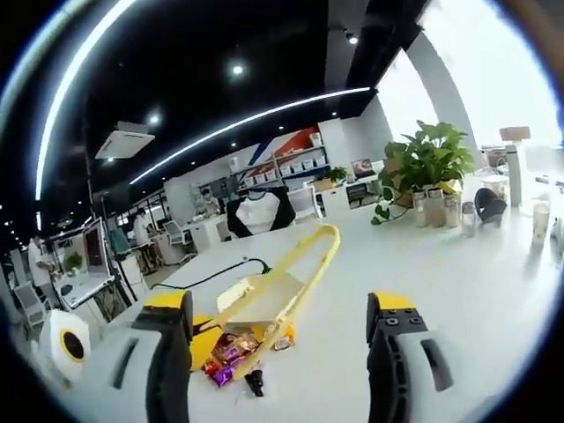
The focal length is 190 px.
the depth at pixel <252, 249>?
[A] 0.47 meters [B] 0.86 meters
B
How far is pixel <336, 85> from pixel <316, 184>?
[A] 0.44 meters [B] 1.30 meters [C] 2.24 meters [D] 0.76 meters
C
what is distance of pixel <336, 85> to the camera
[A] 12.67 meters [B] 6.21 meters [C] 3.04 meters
C
